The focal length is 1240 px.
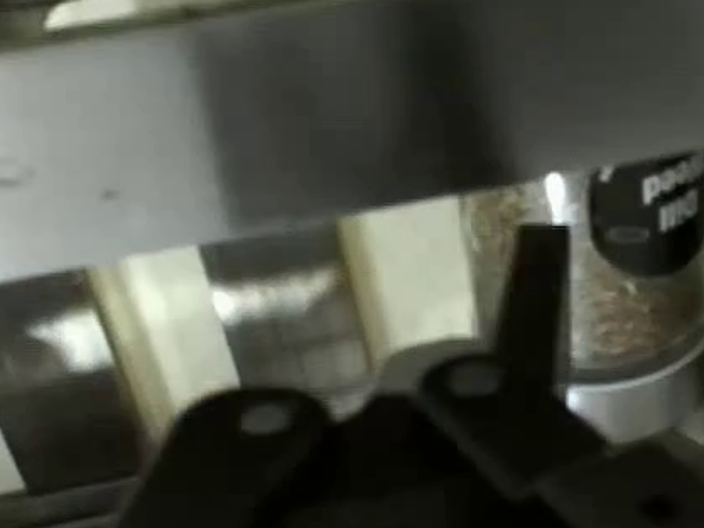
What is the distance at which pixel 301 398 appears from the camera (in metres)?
0.120

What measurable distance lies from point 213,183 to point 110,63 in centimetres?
1.6

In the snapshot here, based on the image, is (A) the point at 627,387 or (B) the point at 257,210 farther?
(A) the point at 627,387

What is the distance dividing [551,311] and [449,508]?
0.028m

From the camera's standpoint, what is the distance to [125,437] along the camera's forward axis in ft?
0.851

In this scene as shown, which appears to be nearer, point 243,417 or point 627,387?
point 243,417

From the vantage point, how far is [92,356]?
24.8 cm

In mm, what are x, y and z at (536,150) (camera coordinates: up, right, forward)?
(12, 19, 130)

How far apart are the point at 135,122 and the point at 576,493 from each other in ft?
0.196

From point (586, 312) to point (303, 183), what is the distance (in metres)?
0.073

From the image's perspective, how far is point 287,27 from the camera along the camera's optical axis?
0.404ft

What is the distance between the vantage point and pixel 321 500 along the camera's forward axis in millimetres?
116

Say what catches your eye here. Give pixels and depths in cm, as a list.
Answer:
- nearby label [655, 220]: 17.9 cm

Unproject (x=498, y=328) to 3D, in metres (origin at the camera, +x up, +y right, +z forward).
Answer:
(-0.007, 0.015, 0.131)

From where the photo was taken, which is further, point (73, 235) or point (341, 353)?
point (341, 353)

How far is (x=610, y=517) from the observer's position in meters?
0.092

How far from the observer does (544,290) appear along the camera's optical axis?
13.9cm

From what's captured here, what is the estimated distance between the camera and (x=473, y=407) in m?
0.116
